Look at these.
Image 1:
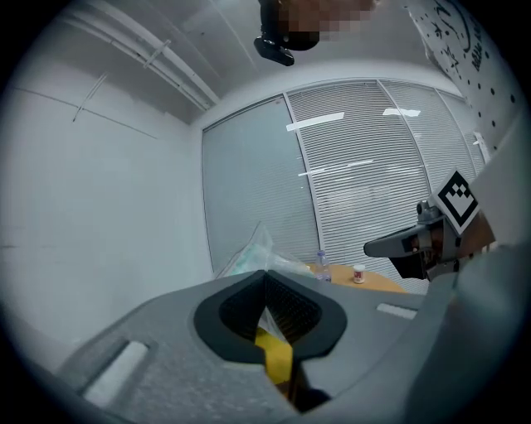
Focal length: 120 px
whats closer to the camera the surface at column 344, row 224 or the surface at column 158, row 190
The surface at column 344, row 224.

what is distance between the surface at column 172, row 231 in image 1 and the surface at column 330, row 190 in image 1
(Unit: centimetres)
153.1 cm.

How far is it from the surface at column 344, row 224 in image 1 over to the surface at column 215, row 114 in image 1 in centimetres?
199.4 cm.

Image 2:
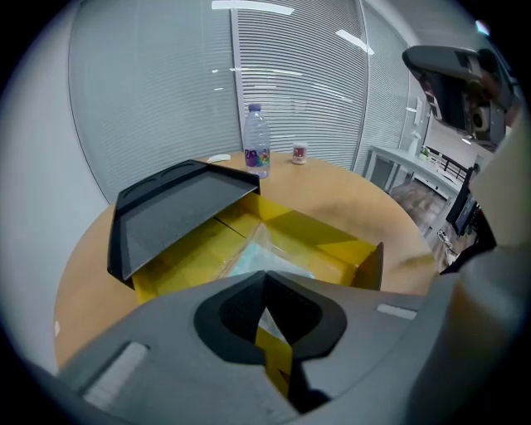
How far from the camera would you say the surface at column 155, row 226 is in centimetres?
14.0 cm.

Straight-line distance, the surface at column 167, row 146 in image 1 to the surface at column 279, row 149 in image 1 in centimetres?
132.8 cm.

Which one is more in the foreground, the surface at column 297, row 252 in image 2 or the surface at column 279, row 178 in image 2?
The surface at column 297, row 252 in image 2.

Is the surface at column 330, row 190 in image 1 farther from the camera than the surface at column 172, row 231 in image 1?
No.

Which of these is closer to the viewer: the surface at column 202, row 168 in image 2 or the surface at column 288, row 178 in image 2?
The surface at column 202, row 168 in image 2.

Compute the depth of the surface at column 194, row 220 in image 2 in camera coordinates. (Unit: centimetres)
14.7 cm.

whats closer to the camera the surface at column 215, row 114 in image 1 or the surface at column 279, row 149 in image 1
The surface at column 279, row 149 in image 1.

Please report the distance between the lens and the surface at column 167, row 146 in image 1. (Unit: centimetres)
118.4 cm.

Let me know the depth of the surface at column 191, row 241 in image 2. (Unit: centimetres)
18.5 cm.

